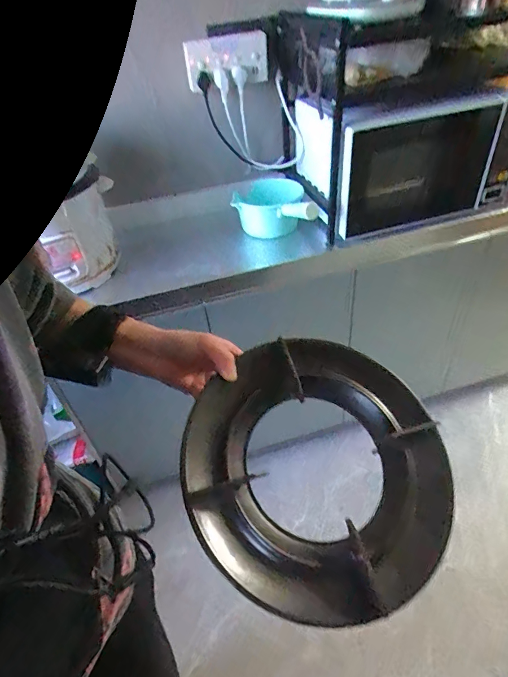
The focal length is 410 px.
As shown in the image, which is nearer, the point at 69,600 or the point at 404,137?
the point at 69,600

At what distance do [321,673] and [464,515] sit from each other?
1.869 feet

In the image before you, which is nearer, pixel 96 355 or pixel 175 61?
pixel 96 355

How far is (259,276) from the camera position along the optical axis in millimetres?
925

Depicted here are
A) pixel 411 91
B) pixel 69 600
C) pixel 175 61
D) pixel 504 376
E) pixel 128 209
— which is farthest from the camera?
pixel 504 376

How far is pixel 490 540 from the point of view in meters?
1.148

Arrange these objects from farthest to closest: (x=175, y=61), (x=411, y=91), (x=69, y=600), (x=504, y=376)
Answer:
(x=504, y=376)
(x=175, y=61)
(x=411, y=91)
(x=69, y=600)

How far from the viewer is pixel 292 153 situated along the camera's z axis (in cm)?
106.5

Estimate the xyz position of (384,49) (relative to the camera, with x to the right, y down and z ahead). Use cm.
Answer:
(22.4, -49.7, 70.5)

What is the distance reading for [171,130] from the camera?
1.003m

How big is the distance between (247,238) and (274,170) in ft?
0.700

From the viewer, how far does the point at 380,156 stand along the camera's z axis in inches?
35.73

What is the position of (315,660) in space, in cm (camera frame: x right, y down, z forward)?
(15.1, 78.9, 100.5)

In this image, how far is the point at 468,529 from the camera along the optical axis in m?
1.161

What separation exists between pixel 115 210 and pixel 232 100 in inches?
15.59

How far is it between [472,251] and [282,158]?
672 mm

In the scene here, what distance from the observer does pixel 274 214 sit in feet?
3.101

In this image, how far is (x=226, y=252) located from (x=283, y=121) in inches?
14.50

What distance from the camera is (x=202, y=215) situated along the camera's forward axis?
1100mm

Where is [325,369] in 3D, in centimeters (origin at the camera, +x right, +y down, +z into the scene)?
(7.9, 3.4, 45.0)

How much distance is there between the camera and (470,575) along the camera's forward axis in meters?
1.096

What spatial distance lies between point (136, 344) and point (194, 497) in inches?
6.47
